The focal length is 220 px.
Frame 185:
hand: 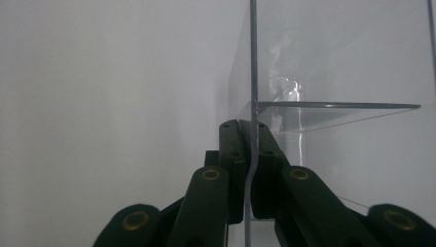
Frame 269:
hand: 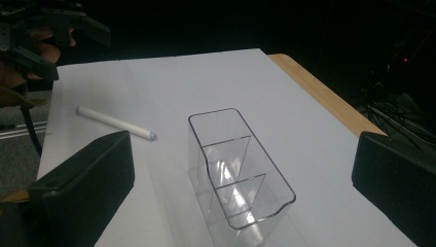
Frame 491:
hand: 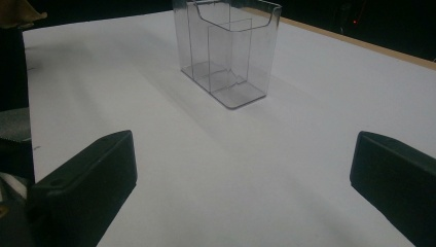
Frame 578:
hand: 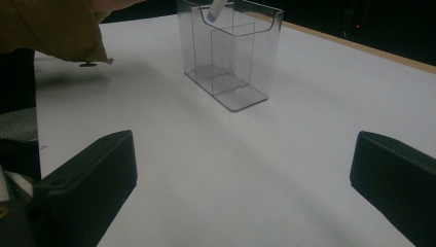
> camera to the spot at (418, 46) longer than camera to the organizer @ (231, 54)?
yes
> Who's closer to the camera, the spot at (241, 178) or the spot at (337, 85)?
the spot at (241, 178)
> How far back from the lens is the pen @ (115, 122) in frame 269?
0.355 m
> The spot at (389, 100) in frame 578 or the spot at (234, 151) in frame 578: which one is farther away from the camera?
the spot at (389, 100) in frame 578
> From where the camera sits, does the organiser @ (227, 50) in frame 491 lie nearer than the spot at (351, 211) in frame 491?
no
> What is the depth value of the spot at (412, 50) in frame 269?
1.589 m
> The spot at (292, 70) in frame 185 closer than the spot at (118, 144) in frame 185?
no
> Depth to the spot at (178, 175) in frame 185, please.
0.173 m
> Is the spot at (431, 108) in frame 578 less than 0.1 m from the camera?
no
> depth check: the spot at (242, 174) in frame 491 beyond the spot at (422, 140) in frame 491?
no
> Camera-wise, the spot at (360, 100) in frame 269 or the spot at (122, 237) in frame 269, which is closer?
the spot at (122, 237) in frame 269
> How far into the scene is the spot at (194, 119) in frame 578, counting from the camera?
0.245 m
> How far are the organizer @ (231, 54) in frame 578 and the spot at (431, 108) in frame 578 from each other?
0.257 m
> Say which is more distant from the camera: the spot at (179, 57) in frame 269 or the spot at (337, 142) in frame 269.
the spot at (179, 57) in frame 269
